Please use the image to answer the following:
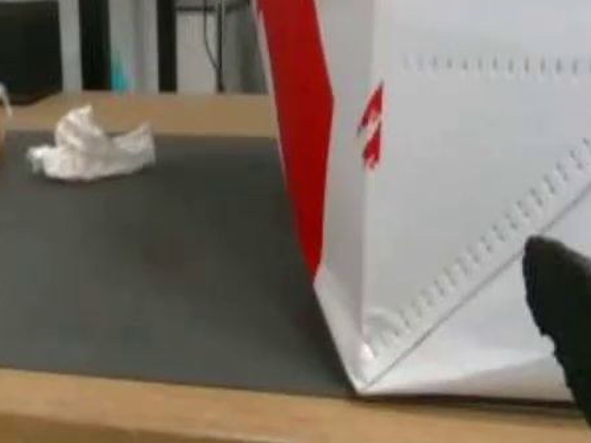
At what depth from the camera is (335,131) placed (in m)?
0.253

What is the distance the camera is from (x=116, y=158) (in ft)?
1.645

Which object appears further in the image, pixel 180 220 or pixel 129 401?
pixel 180 220

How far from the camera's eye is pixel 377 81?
0.237m

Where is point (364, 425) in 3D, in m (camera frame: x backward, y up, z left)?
(-0.234, -0.055, -0.024)

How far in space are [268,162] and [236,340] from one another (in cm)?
27.0

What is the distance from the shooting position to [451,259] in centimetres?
24.0

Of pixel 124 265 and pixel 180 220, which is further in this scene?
pixel 180 220

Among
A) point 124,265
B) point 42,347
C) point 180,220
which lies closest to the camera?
point 42,347

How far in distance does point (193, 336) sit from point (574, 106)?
0.164 meters

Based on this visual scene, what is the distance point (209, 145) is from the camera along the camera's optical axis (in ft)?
1.956

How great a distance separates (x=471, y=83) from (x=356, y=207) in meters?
0.051

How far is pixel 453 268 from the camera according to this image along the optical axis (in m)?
0.240

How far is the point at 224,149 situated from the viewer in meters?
0.586

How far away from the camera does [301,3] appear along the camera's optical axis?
26.2 cm

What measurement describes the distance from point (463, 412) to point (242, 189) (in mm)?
268

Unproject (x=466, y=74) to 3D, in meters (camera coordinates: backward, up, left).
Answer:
(-0.233, 0.038, -0.058)

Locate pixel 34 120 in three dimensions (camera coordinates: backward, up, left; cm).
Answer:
(-71.1, 8.8, 30.1)

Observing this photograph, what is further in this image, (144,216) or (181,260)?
(144,216)

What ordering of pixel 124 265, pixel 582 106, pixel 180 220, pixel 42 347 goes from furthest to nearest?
pixel 180 220 → pixel 124 265 → pixel 42 347 → pixel 582 106

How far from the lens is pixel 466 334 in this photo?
0.792 feet

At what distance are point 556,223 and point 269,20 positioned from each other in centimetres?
13.3

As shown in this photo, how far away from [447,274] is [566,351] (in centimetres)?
12.2
